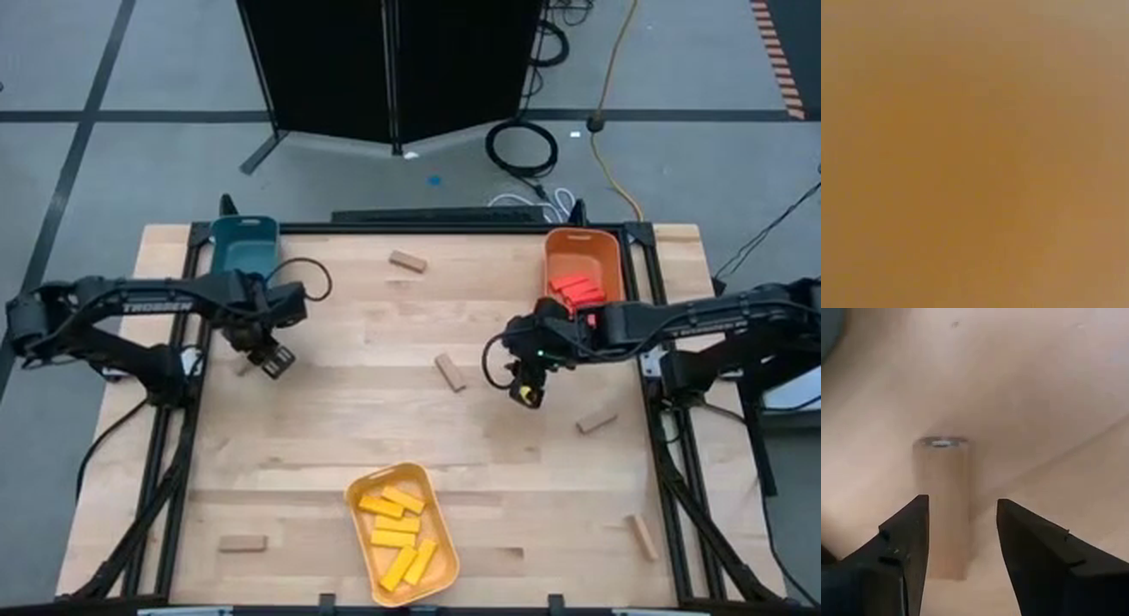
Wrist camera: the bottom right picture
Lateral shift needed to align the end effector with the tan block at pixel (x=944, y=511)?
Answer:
left 0.9 cm
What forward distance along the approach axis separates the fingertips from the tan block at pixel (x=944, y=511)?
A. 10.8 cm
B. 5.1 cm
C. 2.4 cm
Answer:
C. 2.4 cm
